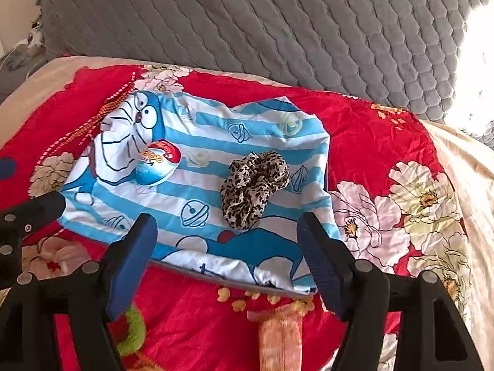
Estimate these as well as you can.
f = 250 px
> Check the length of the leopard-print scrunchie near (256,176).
4.0in
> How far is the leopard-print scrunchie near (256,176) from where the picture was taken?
11.9in
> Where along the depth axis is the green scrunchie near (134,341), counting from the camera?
6.8in
